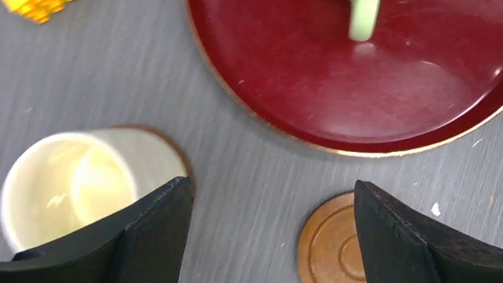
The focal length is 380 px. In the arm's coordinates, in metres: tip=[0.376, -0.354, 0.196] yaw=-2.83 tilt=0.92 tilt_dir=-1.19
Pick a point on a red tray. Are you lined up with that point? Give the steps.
Red tray: pixel (384, 96)
Spot straight below the gripper: (290, 171)
Offset right in the image: about 0.078 m
Offset up in the image: about 0.063 m
Image right, in the arm's axes = (cos(yaw), sin(yaw)) = (cos(-2.83), sin(-2.83)) = (-0.952, -0.307)
Image up, in the arm's axes = (-sin(yaw), cos(yaw)) = (0.307, -0.952)
Move = offset right * image right + offset up * image up = 0.078 * (-0.952, -0.307) + 0.063 * (0.307, -0.952) = (-0.055, -0.084) m
Goal = tip + move = (0.376, -0.354) + (-0.055, -0.084) = (0.321, -0.438) m
Length of the move = sqrt((-0.055)^2 + (-0.084)^2) = 0.100 m
Lined up (within 0.02 m)? 0.100 >= 0.02, so no
